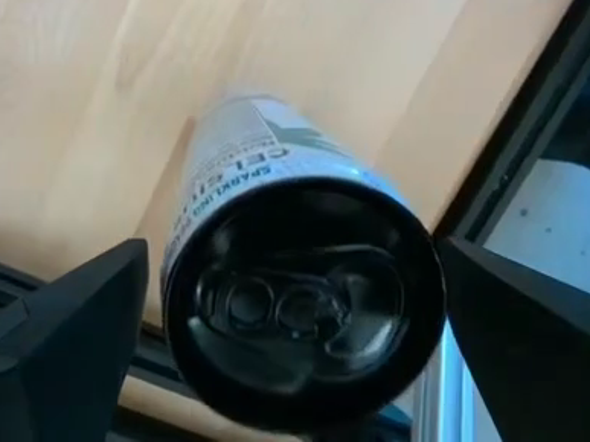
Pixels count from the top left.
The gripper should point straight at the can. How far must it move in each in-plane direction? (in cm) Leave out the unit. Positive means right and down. (0.2, 0.4)
